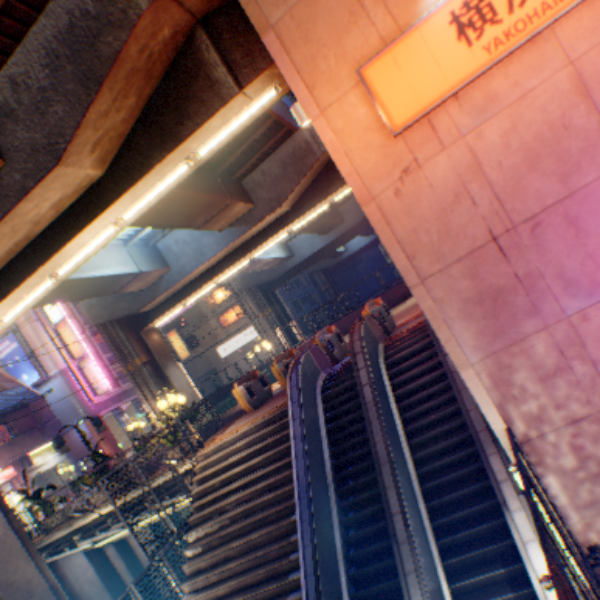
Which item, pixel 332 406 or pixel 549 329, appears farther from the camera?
pixel 332 406

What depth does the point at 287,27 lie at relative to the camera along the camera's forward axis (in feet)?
26.5

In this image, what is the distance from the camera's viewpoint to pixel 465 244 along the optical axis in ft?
25.2

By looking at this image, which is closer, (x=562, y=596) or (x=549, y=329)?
(x=562, y=596)

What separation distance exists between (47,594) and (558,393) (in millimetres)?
16742

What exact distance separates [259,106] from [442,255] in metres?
5.48

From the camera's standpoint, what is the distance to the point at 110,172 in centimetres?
1123

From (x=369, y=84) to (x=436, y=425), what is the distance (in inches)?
280

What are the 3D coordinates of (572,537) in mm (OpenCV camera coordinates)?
(4266, 3752, 7513)

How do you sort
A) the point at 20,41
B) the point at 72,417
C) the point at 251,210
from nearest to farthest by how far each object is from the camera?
the point at 20,41 < the point at 251,210 < the point at 72,417

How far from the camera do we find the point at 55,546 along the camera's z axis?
57.8 feet

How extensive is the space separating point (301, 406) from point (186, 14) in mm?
8521

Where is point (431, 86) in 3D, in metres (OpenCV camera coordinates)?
(1.84, -2.94, 7.53)

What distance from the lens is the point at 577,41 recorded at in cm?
710

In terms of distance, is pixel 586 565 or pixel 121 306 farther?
pixel 121 306

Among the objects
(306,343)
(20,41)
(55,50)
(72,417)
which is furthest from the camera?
(72,417)

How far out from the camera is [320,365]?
15.0 m

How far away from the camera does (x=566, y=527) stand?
753cm

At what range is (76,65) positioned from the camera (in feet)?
31.3

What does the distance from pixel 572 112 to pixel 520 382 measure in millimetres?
3793

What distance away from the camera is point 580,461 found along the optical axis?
7529 millimetres

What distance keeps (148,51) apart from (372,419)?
27.8ft

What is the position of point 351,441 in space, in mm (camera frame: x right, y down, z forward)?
(1250, 3562, 12002)
